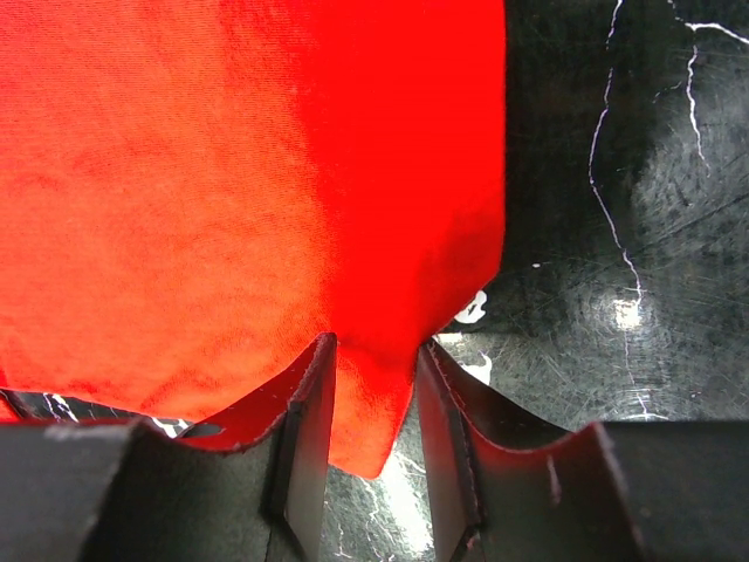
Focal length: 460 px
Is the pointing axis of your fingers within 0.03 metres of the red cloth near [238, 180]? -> no
